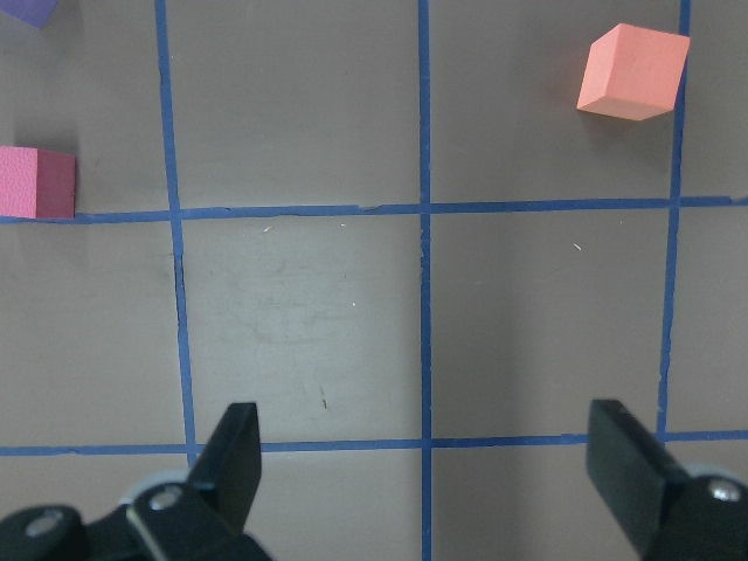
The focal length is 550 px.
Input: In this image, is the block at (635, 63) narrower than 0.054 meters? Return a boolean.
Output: False
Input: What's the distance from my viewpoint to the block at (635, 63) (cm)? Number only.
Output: 45.0
